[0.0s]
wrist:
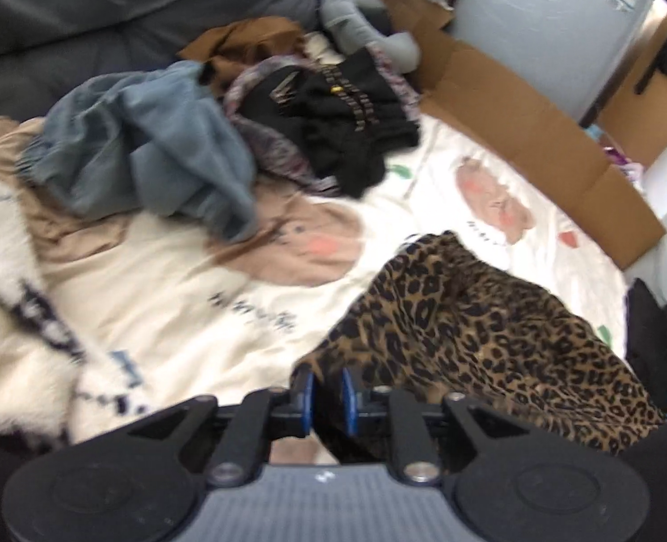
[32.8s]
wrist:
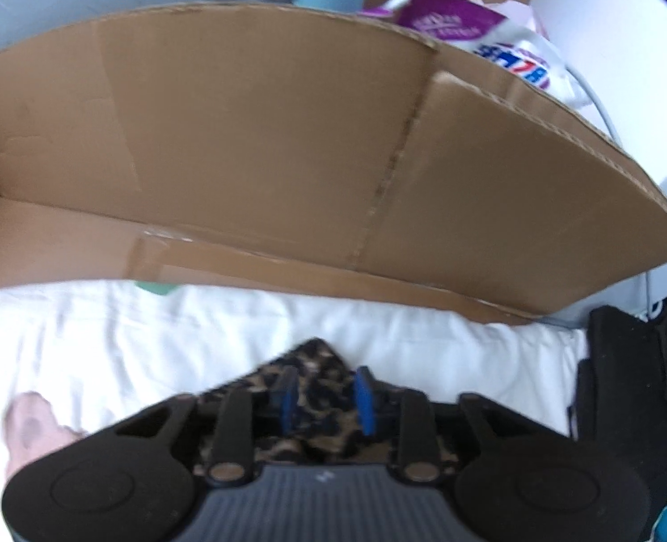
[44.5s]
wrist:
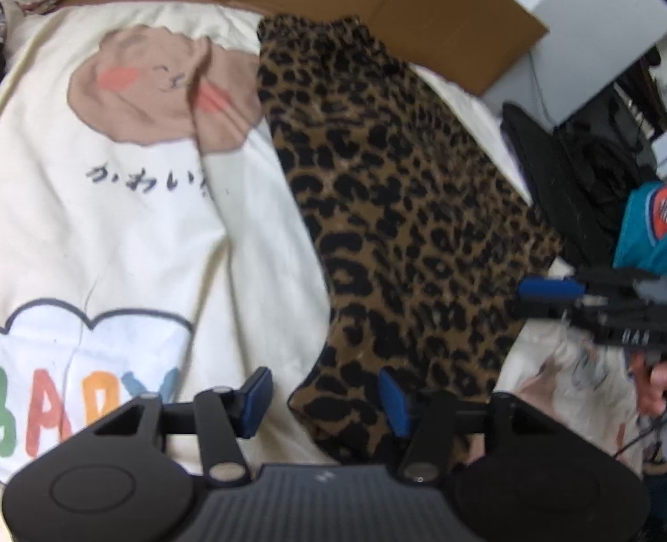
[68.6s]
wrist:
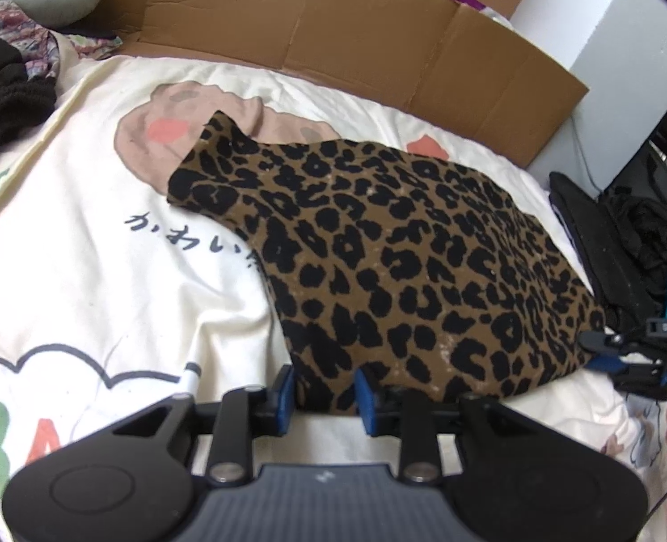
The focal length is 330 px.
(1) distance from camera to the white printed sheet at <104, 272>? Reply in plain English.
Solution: It's about 13.7 cm away.
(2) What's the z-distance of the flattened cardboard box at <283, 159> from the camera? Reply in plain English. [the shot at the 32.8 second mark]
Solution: Looks like 21.7 cm.
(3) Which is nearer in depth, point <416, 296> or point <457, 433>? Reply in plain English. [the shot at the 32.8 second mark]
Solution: The closer one is point <457, 433>.
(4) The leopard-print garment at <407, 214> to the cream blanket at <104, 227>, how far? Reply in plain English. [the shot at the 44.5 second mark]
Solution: approx 19.3 cm
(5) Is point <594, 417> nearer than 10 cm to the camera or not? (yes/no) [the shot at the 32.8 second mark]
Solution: No.
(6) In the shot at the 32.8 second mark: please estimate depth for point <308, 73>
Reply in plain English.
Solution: Depth: 15.3 cm.
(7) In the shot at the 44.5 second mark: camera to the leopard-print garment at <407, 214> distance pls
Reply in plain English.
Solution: It's 22.8 cm away.
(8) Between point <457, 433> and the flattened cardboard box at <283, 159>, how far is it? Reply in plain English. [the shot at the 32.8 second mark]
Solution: The distance is about 19.6 cm.
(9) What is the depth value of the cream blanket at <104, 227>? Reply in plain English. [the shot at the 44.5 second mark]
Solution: The depth is 14.3 cm.
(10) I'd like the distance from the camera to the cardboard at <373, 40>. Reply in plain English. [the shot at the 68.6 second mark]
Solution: It's 41.2 cm away.
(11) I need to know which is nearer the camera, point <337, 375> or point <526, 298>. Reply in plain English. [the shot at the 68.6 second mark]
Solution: point <337, 375>
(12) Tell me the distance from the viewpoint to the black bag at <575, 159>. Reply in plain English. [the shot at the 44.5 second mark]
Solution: Around 47.2 cm.
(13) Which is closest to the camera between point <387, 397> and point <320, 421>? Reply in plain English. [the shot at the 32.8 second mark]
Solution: Point <387, 397> is closest.
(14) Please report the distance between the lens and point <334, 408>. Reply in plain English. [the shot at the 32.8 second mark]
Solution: The depth is 19.2 cm.
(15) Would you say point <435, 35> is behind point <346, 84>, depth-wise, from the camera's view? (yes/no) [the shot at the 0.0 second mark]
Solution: Yes.
